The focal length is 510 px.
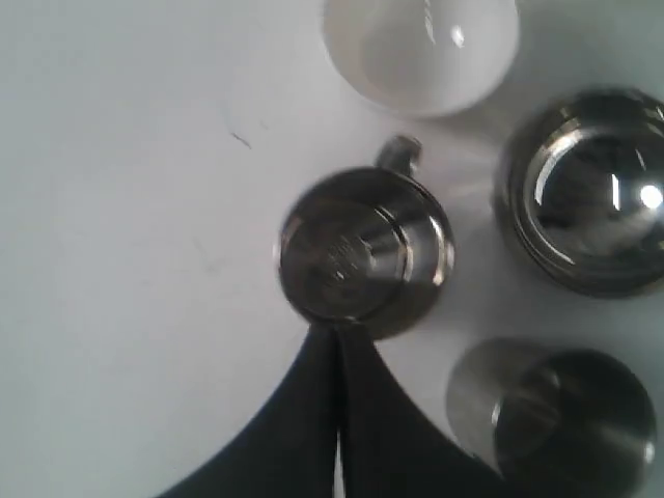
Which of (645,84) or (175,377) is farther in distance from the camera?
(645,84)

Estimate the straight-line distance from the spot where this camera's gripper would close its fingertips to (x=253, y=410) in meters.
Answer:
0.19

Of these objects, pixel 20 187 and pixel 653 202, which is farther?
pixel 20 187

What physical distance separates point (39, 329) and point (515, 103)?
323 millimetres

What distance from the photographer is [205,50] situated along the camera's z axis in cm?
32.9

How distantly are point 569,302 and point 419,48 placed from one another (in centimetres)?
19.2

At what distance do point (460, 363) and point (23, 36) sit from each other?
0.33m

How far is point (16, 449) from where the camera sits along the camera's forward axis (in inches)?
10.78

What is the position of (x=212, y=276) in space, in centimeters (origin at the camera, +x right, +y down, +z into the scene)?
(-6.9, 3.0, 30.1)

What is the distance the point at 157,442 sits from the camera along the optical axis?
0.28m

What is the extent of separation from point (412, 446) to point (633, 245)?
0.25 m

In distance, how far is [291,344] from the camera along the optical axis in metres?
0.30

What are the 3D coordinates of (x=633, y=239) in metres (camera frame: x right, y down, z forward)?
(0.162, 0.007, 0.277)

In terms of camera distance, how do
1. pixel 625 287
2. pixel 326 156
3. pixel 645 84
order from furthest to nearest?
pixel 645 84
pixel 326 156
pixel 625 287

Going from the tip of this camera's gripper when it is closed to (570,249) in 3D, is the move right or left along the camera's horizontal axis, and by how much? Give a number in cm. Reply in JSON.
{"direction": "right", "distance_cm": 12.7}

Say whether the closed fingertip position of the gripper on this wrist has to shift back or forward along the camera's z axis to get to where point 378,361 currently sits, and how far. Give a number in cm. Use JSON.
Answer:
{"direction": "back", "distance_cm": 2.2}

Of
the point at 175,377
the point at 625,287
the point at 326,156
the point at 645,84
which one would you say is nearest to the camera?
the point at 625,287

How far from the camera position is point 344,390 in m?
0.09

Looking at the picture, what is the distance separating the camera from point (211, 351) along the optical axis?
293 millimetres

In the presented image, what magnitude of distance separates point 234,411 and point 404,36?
260mm

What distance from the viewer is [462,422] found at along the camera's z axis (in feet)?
0.96

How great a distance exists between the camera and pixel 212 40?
13.03 inches

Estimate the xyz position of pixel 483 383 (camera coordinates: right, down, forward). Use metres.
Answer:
(0.085, 0.087, 0.284)

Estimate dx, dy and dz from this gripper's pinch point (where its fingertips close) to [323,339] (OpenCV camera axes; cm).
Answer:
(-0.3, -0.8, -1.4)

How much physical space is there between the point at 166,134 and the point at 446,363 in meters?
0.22

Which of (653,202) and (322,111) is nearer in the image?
(653,202)

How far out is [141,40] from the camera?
1.069 feet
